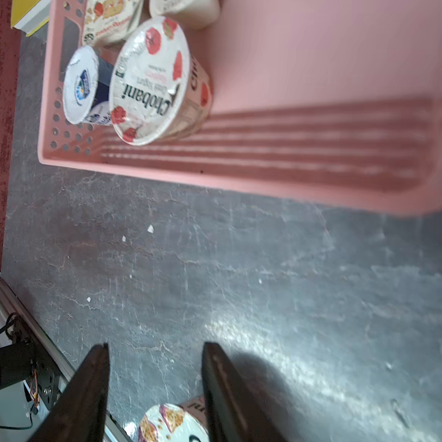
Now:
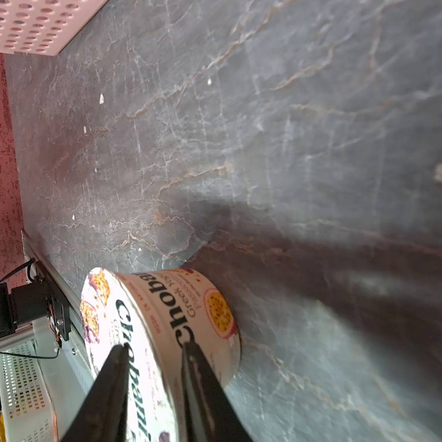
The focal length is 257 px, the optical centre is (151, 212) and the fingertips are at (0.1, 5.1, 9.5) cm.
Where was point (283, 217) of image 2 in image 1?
[305, 390]
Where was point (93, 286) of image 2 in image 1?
[162, 413]
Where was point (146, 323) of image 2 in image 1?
out of view
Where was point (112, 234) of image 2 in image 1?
[140, 336]
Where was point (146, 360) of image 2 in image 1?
out of view
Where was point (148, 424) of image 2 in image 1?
out of view
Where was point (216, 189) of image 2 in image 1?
[256, 350]
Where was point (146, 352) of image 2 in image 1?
out of view
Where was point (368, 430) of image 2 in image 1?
out of view
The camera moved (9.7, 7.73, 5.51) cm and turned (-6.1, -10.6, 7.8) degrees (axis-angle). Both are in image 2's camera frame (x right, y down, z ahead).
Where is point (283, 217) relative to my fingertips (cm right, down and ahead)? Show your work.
Match in image 1: (305, 390)
Lens distortion: small, but non-square pixels can throw off triangulation
Depth ≈ 10.9 cm
Right of the camera = (x - centre x) * depth / focal length = (283 - 151) * 10.9 / 257 = 5.6 cm
Down from the camera = (y - centre y) * depth / focal length = (217 - 212) * 10.9 / 257 = 0.2 cm
From the fingertips = (right, down, depth) - fingertips = (5.6, 0.2, 10.9) - (0.1, 5.1, 9.5) = (5.5, -4.9, 1.4) cm
If I closed now, would that point be between the fingertips? no
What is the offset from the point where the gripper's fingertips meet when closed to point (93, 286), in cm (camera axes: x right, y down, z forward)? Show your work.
Match in image 1: (162, 413)
Lens distortion: small
With the camera's turn undone = (162, 413) rotated by (6.1, 10.6, -7.8) degrees = (233, 372)
Disparity in x = 233 - 93 = 140 px
Pixels from centre = 233 - 151 = 82 px
Depth = (focal length * move right - pixels from centre * move ahead) / disparity = (257 * 9.7 - 82 * 5.51) / 140 = (2492.9 - 451.82) / 140 = 2041.08 / 140 = 14.6 cm
Right of the camera ≈ -3.2 cm
Down from the camera ≈ 3.9 cm
From the fingertips = (right, down, depth) - fingertips = (-3.2, 3.9, 14.6) - (0.1, 5.1, 9.5) = (-3.3, -1.2, 5.1) cm
If I closed now, would that point be between the fingertips? no
